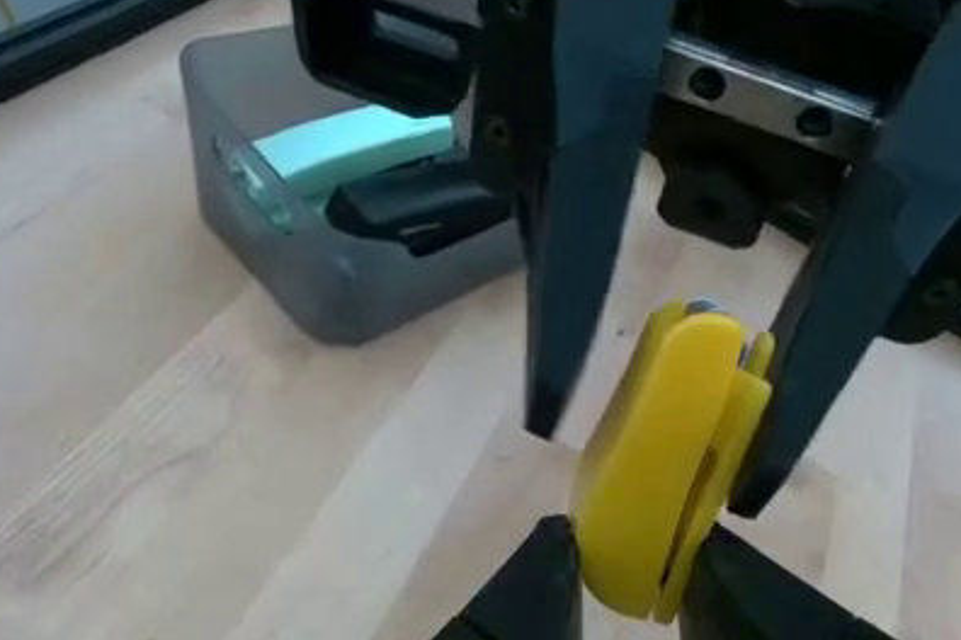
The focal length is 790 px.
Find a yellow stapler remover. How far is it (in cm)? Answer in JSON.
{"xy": [668, 459], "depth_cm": 9.2}
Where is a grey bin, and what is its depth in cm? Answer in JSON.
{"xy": [316, 282], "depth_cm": 34.9}
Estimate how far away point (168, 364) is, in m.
0.345
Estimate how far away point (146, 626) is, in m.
0.283
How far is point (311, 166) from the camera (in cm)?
38.3
